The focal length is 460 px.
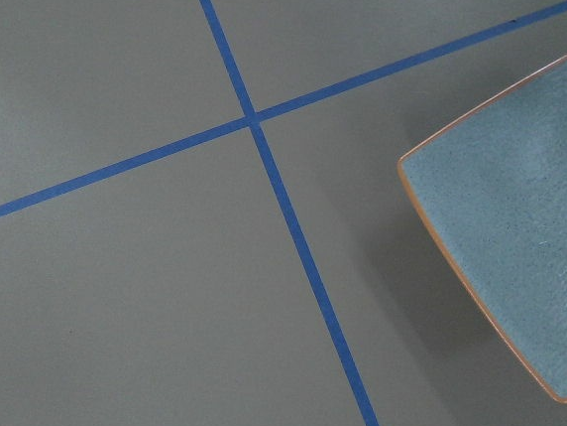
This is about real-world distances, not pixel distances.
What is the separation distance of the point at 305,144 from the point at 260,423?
0.239 metres

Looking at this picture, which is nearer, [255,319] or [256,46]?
[255,319]

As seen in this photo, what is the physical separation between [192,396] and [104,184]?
0.198 meters

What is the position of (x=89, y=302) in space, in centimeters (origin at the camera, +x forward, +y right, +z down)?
(38.8, -16.4, 7.6)

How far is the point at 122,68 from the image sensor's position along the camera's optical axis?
16.99 inches

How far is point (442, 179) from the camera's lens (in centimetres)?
34.9

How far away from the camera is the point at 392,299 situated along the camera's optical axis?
0.387 metres

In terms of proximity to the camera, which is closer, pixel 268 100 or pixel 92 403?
pixel 92 403

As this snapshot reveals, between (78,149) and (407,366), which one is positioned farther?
(78,149)

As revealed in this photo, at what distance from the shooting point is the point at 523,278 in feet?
1.103

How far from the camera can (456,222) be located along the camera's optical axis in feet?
1.118

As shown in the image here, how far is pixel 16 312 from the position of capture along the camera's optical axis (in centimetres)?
38.7

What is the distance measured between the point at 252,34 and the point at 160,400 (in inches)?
13.19

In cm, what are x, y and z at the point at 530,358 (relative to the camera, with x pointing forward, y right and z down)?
(31.4, 17.0, 10.0)

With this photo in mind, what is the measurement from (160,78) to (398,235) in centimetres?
26.0

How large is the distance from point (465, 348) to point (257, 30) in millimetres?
339

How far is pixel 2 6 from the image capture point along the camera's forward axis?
44.6cm

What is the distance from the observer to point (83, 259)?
0.396 meters

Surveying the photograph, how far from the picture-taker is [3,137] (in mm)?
419

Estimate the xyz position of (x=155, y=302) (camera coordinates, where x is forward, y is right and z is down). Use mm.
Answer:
(388, -109, 75)

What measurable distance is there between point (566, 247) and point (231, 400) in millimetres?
286
